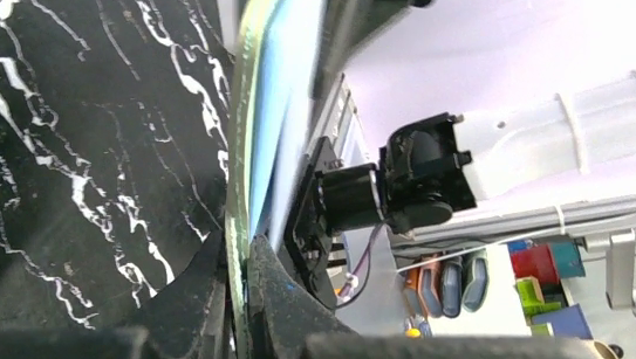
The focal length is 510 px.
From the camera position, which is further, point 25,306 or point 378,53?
point 378,53

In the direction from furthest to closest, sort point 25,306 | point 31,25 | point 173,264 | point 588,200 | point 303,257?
point 588,200
point 303,257
point 173,264
point 31,25
point 25,306

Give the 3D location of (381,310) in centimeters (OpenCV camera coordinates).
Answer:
(8.1, 17.3, 68.5)

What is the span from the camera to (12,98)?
0.187 metres

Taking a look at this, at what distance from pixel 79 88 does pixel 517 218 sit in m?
0.708

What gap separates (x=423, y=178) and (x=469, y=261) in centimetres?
41.5

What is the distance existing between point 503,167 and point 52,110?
351mm

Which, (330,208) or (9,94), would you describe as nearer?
(9,94)

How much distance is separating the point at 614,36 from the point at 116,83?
0.633 m

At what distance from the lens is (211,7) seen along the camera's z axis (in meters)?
0.386

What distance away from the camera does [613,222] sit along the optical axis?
76.9cm

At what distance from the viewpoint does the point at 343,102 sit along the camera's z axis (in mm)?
740

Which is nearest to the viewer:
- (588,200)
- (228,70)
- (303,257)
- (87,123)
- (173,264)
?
(87,123)

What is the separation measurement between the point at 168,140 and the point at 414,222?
0.846 ft

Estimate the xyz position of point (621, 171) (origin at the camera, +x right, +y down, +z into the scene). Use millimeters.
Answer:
(417, -11, 764)

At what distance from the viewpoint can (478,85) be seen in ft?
2.398

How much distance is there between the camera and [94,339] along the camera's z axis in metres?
0.031

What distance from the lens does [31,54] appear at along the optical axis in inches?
7.91

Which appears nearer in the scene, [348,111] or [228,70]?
[228,70]

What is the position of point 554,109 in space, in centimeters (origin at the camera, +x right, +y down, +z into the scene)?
(18.1, -5.4, 42.0)

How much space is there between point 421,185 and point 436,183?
0.52 inches

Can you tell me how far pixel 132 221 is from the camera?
0.243 m

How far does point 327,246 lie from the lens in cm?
49.4
